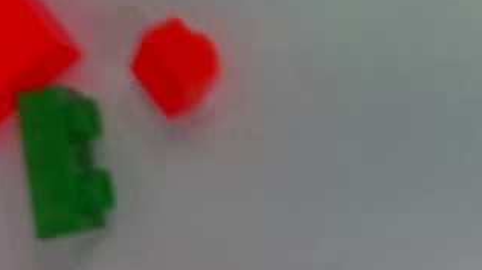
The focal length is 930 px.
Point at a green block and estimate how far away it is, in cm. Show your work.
Position in the image: (72, 192)
Opposite edges: (55, 88), (77, 232)
Size in the image = √((77 - 55)² + (232 - 88)²) = 146 px
Real size ≈ 3.1 cm
Distance from the camera = focal length · real size / size in the image = 930 · 3.1 / 146 = 19.7 cm
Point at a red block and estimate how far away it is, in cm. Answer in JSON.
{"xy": [6, 48], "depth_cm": 20.0}
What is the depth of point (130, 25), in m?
0.216
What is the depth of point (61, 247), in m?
0.209
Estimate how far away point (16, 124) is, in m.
0.214
